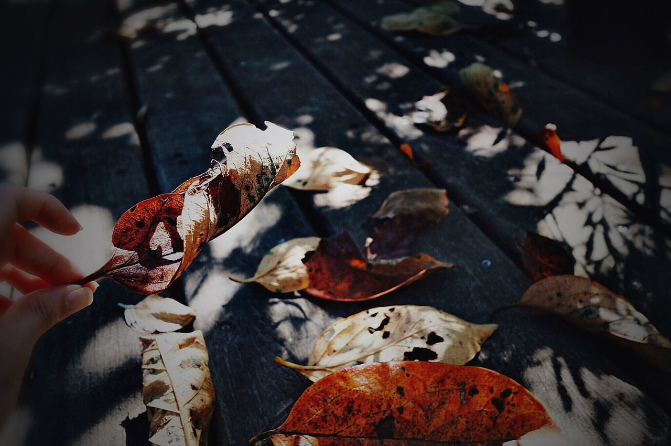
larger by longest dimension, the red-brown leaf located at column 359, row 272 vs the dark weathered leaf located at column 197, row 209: the dark weathered leaf
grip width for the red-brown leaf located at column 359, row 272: 1.5 inches
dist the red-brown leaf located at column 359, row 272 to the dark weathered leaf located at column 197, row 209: 4.6 inches
